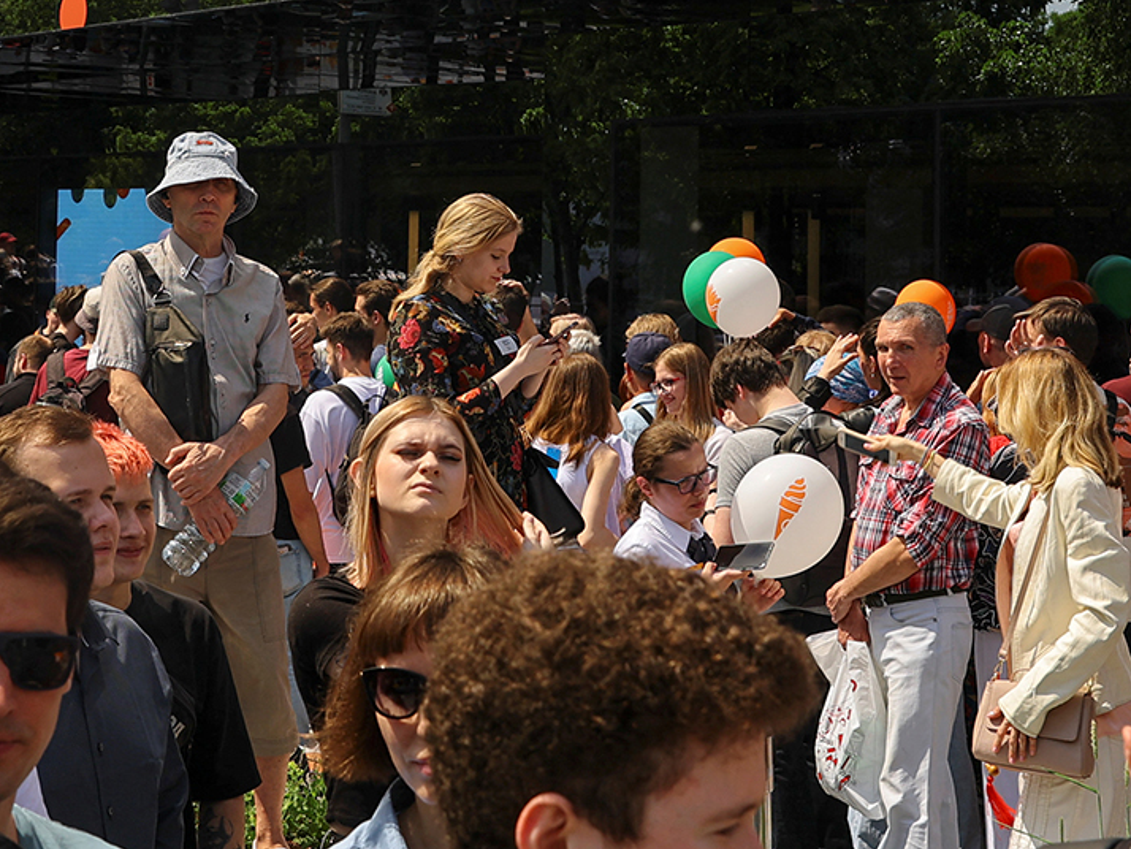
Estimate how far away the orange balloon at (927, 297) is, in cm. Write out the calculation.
Opposite edges: (899, 292), (955, 323)
Real span ≈ 39.1 cm
Span in pixels = √((955 - 899)² + (323 - 292)²) = 64 px
Focal length ≈ 1780 px
Depth = focal length × real span / span in pixels = 1780 × 39.1 / 64 = 1087.5 cm
